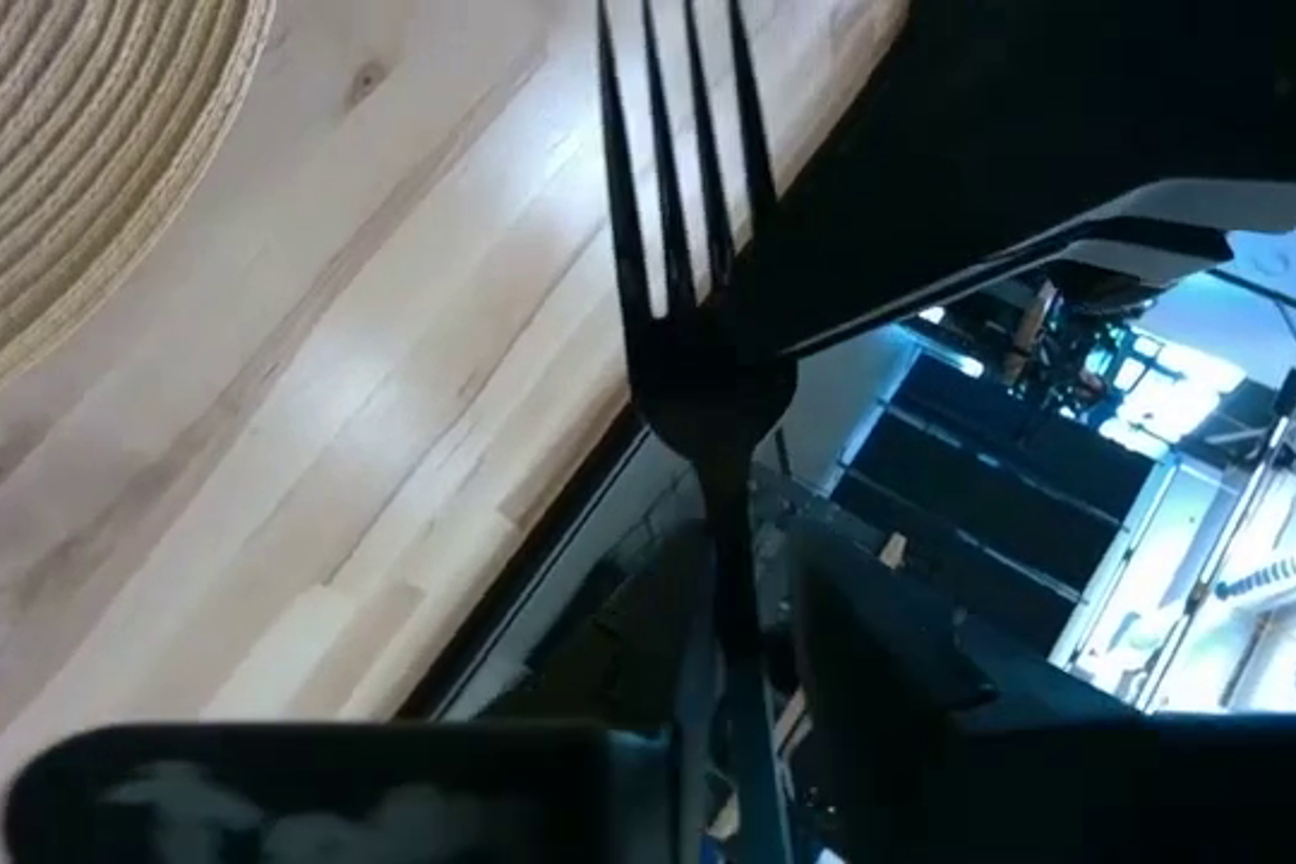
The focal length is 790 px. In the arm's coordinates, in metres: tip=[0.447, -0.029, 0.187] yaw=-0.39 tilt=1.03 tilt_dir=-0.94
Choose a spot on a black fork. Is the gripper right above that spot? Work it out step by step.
Black fork: pixel (694, 361)
Spot straight below the gripper: (73, 159)
Offset right in the image ~ 0.015 m
Offset up in the image ~ 0.015 m, ignoring height (the point only appears below the landing spot because of the viewpoint)
Image right, in the arm's axes = (cos(yaw), sin(yaw)) = (cos(-0.39), sin(-0.39)) = (0.925, -0.380)
Image up, in the arm's axes = (-sin(yaw), cos(yaw)) = (0.380, 0.925)
Move = offset right * image right + offset up * image up = 0.015 * (0.925, -0.380) + 0.015 * (0.380, 0.925) = (0.020, 0.008) m
Goal = tip + move = (0.447, -0.029) + (0.020, 0.008) = (0.467, -0.021) m
Length of the move = sqrt(0.020**2 + 0.008**2) = 0.022 m
Lined up (within 0.02 m)? 0.022 >= 0.02, so no
